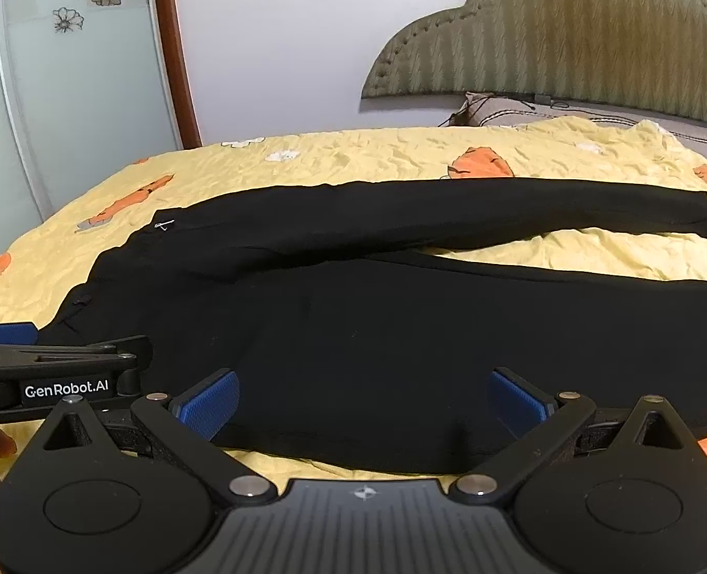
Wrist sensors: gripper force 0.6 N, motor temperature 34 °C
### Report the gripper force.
0.6 N

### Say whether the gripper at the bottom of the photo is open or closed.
Open

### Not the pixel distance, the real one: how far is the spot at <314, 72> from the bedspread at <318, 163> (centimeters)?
94.5 cm

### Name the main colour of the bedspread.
Yellow

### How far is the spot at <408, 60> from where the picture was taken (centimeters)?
121.2 cm

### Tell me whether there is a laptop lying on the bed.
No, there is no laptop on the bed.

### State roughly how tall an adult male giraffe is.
An adult male giraffe is roughly 5.5 metres tall.

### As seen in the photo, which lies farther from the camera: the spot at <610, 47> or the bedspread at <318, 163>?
The spot at <610, 47>

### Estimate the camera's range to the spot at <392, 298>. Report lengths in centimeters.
27.1 cm

